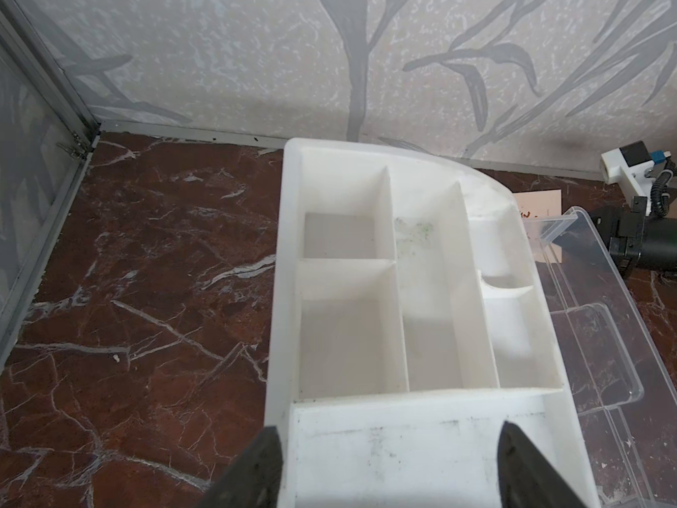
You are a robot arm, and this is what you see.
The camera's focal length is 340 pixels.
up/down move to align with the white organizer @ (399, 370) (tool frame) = Down 4cm.
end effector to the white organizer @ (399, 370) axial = 6cm.
